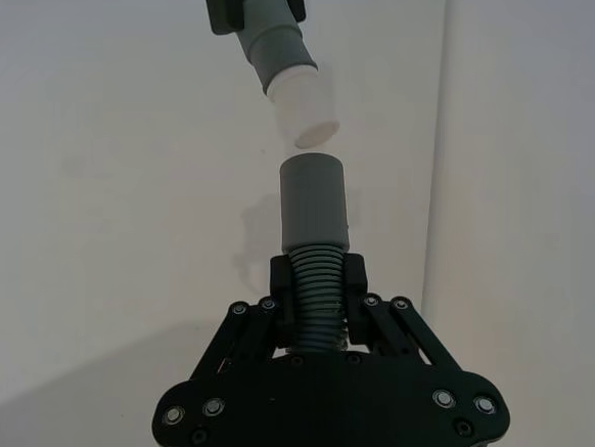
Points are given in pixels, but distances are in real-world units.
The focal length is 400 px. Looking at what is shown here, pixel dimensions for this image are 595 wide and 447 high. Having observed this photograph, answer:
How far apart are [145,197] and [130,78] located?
0.250 ft

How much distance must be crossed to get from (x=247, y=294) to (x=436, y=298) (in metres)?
0.164

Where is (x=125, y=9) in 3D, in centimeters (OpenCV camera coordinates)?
(-10.9, -13.6, 25.1)

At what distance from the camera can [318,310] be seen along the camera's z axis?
0.155 meters

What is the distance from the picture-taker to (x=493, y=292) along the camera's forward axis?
0.330m

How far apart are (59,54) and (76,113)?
0.036 meters

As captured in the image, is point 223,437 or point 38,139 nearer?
point 223,437

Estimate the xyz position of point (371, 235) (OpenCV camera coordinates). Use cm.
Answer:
(5.9, 1.0, 32.0)

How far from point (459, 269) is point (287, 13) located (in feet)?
0.838

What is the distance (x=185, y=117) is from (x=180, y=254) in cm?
9.0

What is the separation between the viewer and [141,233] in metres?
0.252

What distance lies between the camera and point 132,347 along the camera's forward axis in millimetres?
247

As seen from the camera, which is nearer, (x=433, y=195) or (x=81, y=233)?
(x=81, y=233)

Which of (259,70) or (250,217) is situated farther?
(250,217)

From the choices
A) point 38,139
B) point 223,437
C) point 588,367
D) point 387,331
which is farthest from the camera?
point 588,367

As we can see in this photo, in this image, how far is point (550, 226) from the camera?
12.25 inches

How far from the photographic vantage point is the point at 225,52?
0.274 meters

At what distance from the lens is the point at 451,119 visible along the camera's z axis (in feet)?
1.116

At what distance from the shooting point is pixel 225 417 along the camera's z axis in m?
0.104

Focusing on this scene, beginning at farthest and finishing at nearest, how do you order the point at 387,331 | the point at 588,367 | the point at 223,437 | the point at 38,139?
1. the point at 588,367
2. the point at 38,139
3. the point at 387,331
4. the point at 223,437

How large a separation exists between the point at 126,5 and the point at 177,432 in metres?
0.255

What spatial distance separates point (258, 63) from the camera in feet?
0.532

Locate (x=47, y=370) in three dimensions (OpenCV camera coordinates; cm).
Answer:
(-14.1, 8.3, 22.8)
